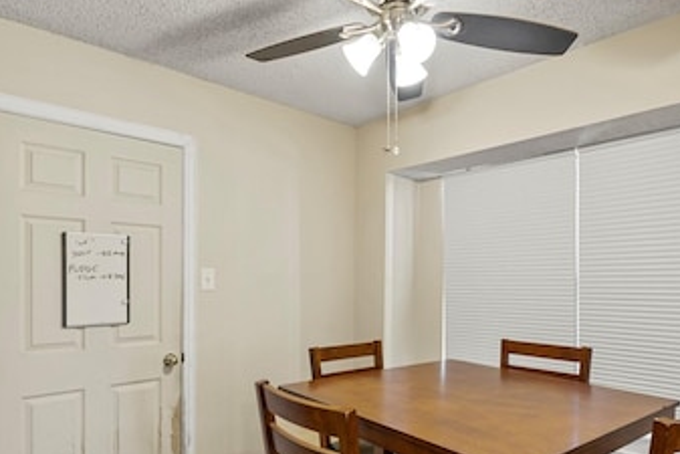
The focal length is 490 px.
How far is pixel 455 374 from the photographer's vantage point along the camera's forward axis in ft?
6.92

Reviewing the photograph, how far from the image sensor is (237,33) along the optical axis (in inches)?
88.6

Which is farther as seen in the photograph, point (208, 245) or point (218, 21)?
point (208, 245)

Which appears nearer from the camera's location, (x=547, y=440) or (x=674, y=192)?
(x=547, y=440)

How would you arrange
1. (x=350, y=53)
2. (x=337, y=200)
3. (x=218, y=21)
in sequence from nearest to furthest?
1. (x=350, y=53)
2. (x=218, y=21)
3. (x=337, y=200)

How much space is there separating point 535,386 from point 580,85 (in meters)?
1.39

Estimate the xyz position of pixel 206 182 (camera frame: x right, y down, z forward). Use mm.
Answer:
(-719, -225, 2731)

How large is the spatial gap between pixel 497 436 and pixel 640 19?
5.96 feet

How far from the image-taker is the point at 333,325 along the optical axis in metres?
3.28

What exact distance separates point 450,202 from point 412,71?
1.62 metres

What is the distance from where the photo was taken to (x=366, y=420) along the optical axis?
1427 mm

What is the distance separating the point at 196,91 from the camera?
2737 millimetres

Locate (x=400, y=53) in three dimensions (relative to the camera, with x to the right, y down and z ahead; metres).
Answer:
(0.20, -0.54, 1.62)

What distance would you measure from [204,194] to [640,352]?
92.4 inches

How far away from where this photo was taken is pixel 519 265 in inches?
112

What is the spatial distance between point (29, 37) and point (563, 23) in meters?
2.26

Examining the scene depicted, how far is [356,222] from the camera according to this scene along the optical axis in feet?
11.4

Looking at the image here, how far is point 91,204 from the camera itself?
2.32 meters

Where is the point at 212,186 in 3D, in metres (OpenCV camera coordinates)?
(-0.69, -0.21, 2.75)

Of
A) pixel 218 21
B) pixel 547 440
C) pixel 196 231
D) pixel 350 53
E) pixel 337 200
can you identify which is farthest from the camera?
pixel 337 200

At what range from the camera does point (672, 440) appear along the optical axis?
103 cm

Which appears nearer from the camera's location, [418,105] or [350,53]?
[350,53]

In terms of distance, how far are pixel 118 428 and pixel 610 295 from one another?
98.3 inches
